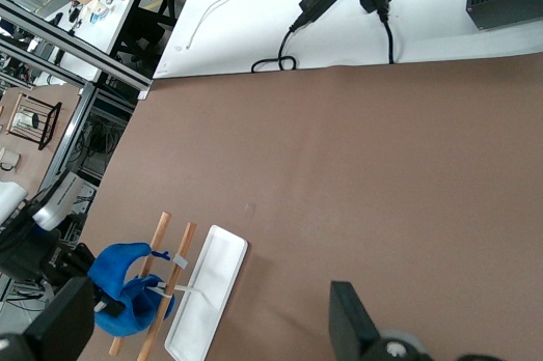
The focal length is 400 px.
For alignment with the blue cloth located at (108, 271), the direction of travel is left.
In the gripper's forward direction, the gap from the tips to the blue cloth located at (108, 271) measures 338mm.
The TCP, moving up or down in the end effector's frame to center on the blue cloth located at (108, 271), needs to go 146mm down.
